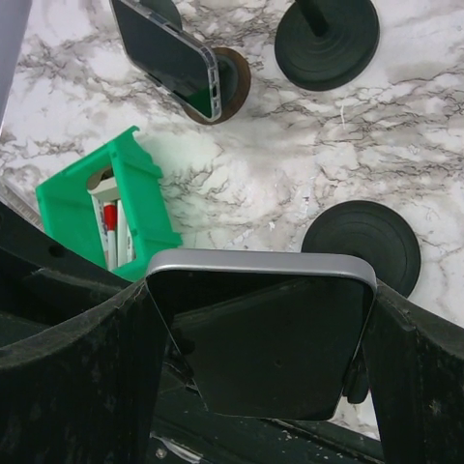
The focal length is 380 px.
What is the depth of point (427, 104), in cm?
36.3
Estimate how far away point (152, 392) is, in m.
0.122
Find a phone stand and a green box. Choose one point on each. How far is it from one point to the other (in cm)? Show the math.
Phone stand: at (326, 38), depth ≈ 38.7 cm
Green box: at (66, 203), depth ≈ 45.1 cm
Difference across the image ≈ 34.5 cm
Depth difference = 45.1 - 38.7 = 6.4 cm
Straight-line distance = sqrt(difference across the image^2 + depth difference^2) = sqrt(34.5^2 + 6.4^2) = 35.1 cm
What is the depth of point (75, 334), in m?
0.087
